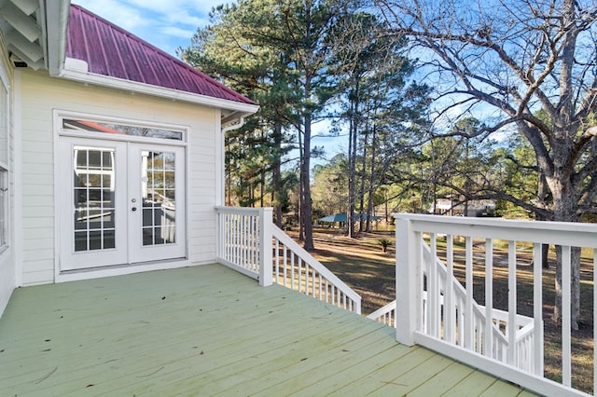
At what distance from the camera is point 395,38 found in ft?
20.7

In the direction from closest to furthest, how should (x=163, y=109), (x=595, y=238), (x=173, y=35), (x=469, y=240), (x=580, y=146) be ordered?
(x=595, y=238) → (x=469, y=240) → (x=163, y=109) → (x=580, y=146) → (x=173, y=35)

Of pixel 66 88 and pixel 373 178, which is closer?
pixel 66 88

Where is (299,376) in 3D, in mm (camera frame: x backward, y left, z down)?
(-1962, -9, 1109)

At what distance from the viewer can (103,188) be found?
13.7ft

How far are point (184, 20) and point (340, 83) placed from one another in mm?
7703

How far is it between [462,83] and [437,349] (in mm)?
6727

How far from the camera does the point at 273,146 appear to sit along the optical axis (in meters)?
12.7

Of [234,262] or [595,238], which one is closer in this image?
[595,238]

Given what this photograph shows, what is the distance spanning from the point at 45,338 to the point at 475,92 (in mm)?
8189

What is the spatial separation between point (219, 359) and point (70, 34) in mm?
4709

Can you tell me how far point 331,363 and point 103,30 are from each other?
18.7 ft

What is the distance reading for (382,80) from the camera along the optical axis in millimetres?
9734

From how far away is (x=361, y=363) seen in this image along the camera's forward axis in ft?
6.92

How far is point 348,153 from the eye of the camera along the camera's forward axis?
14.9 m

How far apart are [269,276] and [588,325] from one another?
28.1ft

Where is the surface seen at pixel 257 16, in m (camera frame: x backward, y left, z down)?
(-11.17, 1.43, -6.45)

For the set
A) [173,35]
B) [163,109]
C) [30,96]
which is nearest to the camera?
[30,96]

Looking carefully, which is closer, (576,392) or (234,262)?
(576,392)

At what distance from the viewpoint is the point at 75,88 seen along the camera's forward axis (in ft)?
13.0

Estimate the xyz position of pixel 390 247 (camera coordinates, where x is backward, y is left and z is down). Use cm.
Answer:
(-1628, -473, 252)

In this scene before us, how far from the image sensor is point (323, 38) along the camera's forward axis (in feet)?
39.0

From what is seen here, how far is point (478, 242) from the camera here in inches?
738
